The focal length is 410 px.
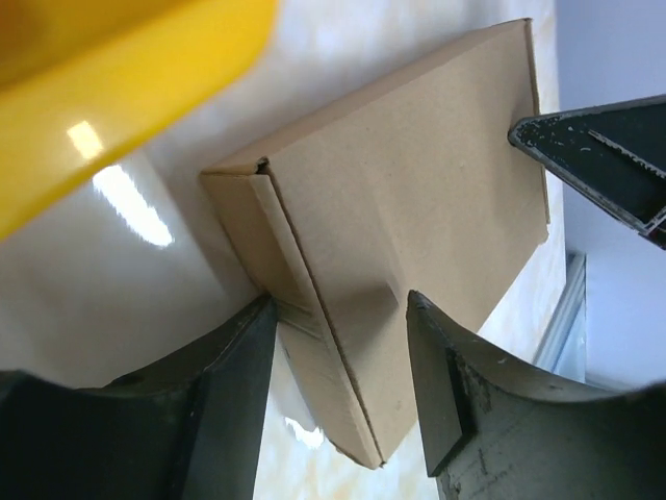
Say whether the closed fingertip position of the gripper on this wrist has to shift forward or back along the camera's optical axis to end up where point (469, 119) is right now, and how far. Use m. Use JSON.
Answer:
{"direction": "forward", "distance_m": 0.036}

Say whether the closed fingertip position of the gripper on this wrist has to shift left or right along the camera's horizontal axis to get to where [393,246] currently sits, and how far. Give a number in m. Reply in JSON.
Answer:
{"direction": "right", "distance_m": 0.020}

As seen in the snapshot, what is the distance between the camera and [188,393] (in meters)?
0.065

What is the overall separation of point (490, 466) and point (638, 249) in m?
0.577

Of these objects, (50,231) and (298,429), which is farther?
(298,429)

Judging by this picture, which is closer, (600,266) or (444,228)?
(444,228)

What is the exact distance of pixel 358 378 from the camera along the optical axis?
5.61 inches

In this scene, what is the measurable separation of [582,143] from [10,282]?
23.0 cm

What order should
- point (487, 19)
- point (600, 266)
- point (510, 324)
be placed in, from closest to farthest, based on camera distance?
point (487, 19) < point (510, 324) < point (600, 266)

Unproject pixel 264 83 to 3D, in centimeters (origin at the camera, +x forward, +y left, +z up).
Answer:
(13.6, 2.5, 5.6)

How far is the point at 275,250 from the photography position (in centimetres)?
12.1

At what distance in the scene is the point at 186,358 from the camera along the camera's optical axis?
3.44 inches

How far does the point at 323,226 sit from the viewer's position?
0.126 m

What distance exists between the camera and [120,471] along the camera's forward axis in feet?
0.171

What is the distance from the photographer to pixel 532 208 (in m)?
0.250

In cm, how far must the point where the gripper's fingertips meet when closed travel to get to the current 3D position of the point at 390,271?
2.2

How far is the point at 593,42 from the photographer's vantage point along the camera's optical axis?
380 millimetres

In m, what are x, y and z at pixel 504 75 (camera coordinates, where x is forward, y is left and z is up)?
(0.206, -0.085, 0.089)

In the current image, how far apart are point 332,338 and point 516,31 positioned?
19.0cm

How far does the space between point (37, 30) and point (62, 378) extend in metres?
0.083

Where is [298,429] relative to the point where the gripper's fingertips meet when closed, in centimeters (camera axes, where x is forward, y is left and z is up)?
(2.6, 1.8, -5.8)

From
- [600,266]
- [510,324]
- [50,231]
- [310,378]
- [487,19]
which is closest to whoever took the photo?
[50,231]

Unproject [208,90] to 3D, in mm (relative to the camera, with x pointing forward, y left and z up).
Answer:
(119, 38, 47)

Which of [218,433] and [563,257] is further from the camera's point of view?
[563,257]

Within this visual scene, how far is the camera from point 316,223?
0.124 meters

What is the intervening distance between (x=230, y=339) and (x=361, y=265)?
55 mm

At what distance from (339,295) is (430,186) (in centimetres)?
6.5
